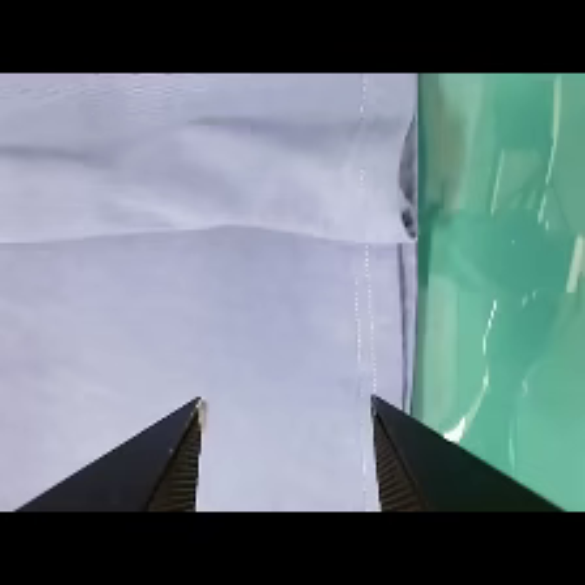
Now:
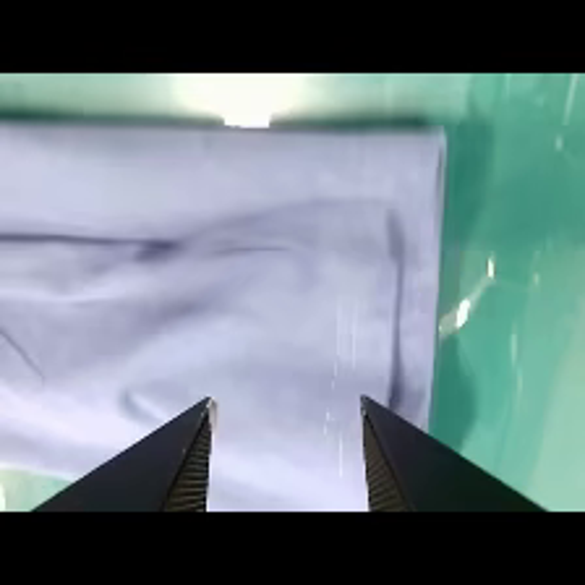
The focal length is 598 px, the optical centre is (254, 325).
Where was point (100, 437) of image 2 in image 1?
hidden
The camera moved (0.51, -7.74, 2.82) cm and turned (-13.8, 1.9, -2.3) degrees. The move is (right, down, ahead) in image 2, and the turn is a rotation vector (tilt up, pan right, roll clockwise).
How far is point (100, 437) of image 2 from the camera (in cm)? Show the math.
Same point in image 1: hidden, so can't triangulate
Depth ≈ 33.6 cm
